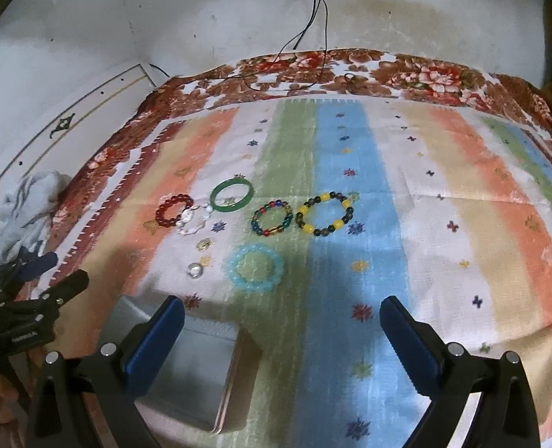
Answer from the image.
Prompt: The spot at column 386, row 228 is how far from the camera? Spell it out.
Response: Twenty-nine centimetres

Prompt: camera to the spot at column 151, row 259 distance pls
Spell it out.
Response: Thirty-two centimetres

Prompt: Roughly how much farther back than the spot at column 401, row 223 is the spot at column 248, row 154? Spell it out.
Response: Eighteen centimetres

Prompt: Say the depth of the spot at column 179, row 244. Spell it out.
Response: Thirty-three centimetres

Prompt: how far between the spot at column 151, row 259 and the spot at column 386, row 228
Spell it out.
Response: Thirty-three centimetres

